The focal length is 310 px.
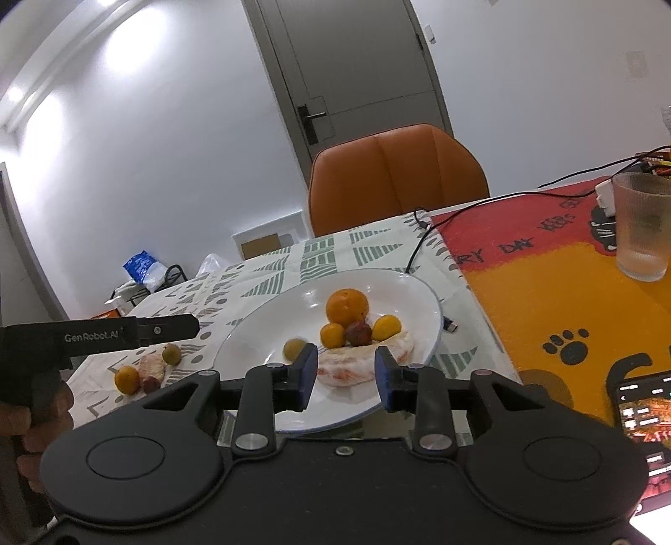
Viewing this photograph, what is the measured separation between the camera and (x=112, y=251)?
1885mm

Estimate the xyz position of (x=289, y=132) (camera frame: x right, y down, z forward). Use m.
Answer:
(-0.305, -0.808, 1.611)

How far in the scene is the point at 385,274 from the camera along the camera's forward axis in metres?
0.32

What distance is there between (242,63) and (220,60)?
0.487ft

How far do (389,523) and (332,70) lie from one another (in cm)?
184.3

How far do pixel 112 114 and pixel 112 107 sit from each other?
1.87 inches

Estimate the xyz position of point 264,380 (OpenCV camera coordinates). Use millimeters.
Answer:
(-23, 30, 85)

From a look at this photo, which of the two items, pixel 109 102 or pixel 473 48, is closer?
pixel 473 48

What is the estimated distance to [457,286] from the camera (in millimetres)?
305

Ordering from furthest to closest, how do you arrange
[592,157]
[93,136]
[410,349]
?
1. [93,136]
2. [592,157]
3. [410,349]

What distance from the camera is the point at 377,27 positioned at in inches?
52.53

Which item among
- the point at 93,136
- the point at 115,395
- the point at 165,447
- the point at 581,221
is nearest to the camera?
the point at 165,447

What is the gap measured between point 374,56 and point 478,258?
158.4cm

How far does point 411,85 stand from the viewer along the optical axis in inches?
58.59

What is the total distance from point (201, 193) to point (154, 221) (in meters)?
0.43

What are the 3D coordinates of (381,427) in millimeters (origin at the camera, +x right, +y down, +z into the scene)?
(27, 107, 203)

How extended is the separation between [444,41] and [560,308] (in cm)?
150.8

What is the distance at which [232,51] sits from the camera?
4.499 ft

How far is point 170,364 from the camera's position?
1.154ft

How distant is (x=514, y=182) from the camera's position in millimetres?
1109

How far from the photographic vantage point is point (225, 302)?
47.0 centimetres

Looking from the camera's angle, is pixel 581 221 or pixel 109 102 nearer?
pixel 581 221

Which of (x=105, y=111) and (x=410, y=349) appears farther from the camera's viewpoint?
(x=105, y=111)
